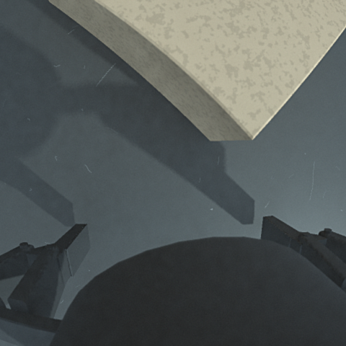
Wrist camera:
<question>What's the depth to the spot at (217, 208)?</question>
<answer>Close to 142 mm.</answer>
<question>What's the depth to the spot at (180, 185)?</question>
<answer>Close to 139 mm.</answer>
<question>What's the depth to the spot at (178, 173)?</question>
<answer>Close to 138 mm.</answer>
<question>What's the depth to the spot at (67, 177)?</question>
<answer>Close to 135 mm.</answer>
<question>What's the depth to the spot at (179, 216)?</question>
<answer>Close to 142 mm.</answer>
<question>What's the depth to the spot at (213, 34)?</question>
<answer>Close to 64 mm.</answer>
